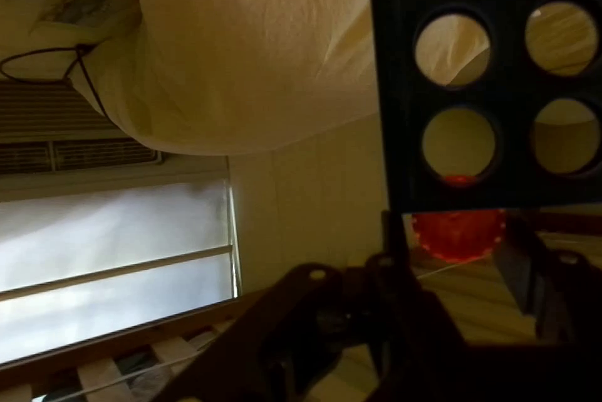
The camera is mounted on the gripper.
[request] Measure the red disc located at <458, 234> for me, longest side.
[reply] About 3.0 cm.
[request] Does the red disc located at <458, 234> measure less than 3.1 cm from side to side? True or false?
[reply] True.
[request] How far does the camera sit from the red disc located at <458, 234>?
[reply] About 15.4 cm.
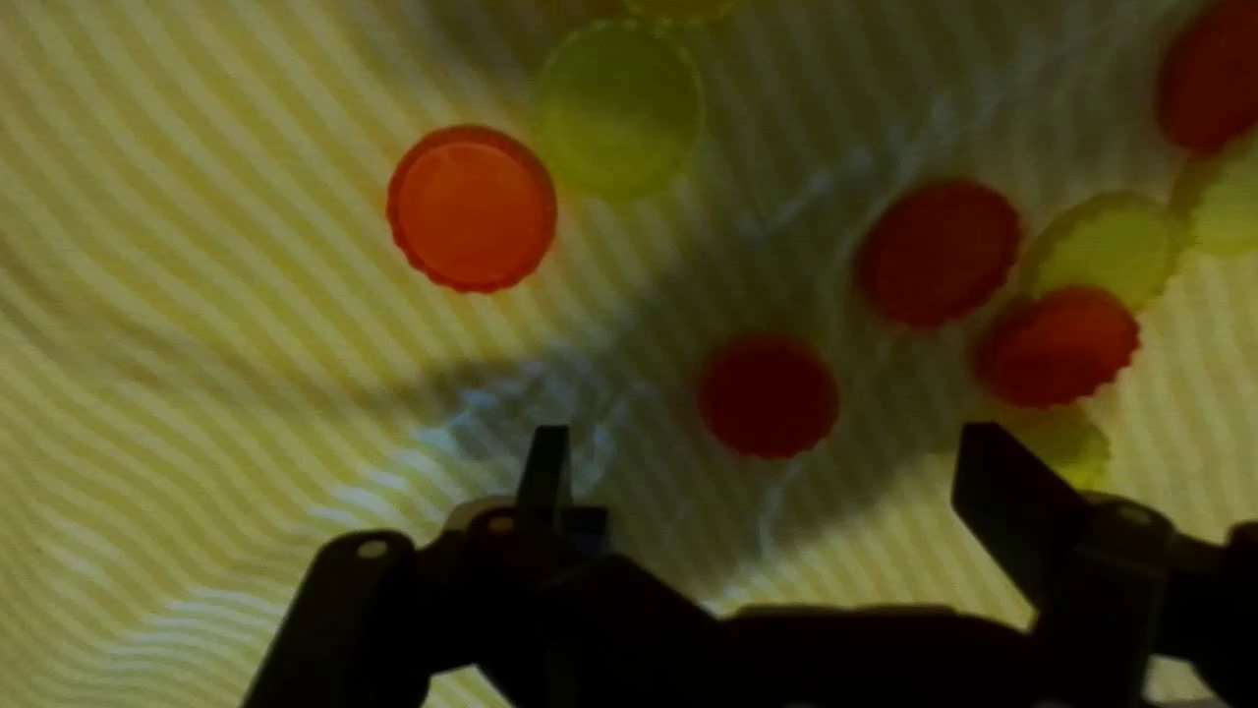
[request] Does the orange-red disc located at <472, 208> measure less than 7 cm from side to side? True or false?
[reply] True.
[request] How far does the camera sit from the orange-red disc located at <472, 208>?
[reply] About 14.0 cm.
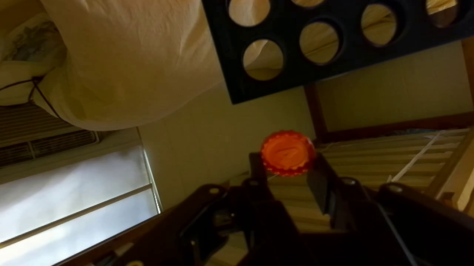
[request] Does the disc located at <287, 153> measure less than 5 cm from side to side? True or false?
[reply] True.
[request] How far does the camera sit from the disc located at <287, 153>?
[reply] About 15.8 cm.
